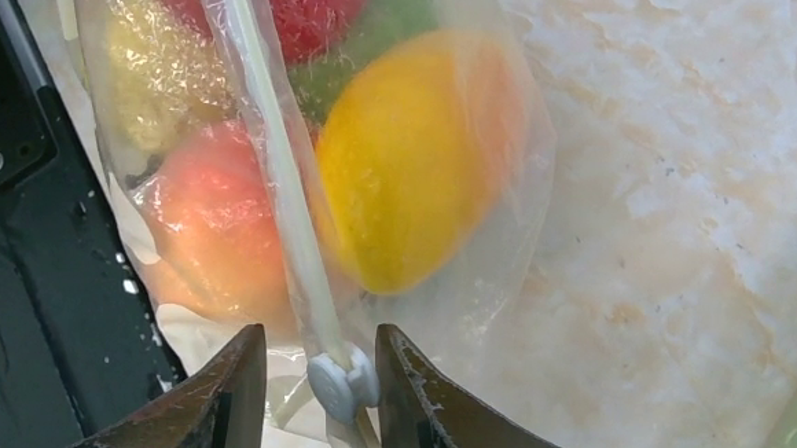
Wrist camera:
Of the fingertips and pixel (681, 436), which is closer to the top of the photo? The fingertips
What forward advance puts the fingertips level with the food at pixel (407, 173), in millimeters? 46 millimeters
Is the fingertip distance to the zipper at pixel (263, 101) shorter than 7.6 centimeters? Yes
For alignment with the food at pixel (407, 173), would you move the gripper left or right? Right
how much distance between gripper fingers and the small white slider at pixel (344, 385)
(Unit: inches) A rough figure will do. 1 inch
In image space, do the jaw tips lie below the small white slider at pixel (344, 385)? No
